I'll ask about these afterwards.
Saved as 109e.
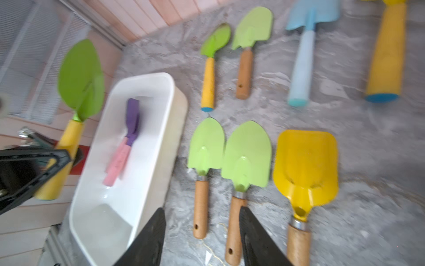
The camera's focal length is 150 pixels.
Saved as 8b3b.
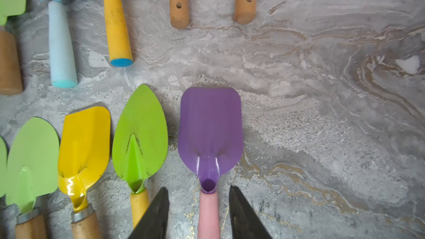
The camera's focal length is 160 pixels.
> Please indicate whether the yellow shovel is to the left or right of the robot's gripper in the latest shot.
left
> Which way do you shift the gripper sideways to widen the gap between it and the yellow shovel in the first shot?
left
